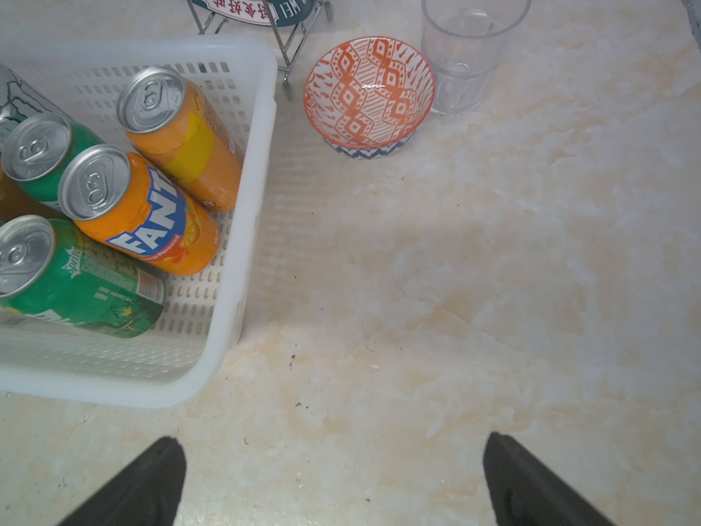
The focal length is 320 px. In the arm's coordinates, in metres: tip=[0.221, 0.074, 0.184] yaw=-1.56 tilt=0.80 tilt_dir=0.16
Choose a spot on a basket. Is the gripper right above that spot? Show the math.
Basket: pixel (251, 204)
Going straight down, the gripper lands at: (368, 397)
Gap right in the picture ≈ -0.068 m
Gap up in the picture ≈ 0.112 m
Picture right, in the arm's axes = (cos(yaw), sin(yaw)) = (cos(-1.56), sin(-1.56)) = (0.011, -1.000)
Picture up, in the arm's axes = (-sin(yaw), cos(yaw)) = (1.000, 0.011)
Move = gap right · picture right + gap up · picture up = -0.068 · (0.011, -1.000) + 0.112 · (1.000, 0.011) = (0.111, 0.069) m
Target = tip + move = (0.221, 0.074) + (0.111, 0.069) = (0.332, 0.143) m
Length of the move = √(0.111² + 0.069²) = 0.131 m
Lined up (within 0.02 m)? 0.131 ≥ 0.02, so no
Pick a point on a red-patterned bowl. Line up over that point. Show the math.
Red-patterned bowl: pixel (370, 92)
Going straight down, the gripper lands at: (368, 397)
Gap right in the picture ≈ 0.008 m
Gap up in the picture ≈ 0.272 m
Picture right, in the arm's axes = (cos(yaw), sin(yaw)) = (cos(-1.56), sin(-1.56)) = (0.011, -1.000)
Picture up, in the arm's axes = (-sin(yaw), cos(yaw)) = (1.000, 0.011)
Move = gap right · picture right + gap up · picture up = 0.008 · (0.011, -1.000) + 0.272 · (1.000, 0.011) = (0.272, -0.005) m
Target = tip + move = (0.221, 0.074) + (0.272, -0.005) = (0.493, 0.069) m
Length of the move = √(0.272² + (-0.005)²) = 0.272 m
Already lined up (within 0.02 m)? 0.272 ≥ 0.02, so no
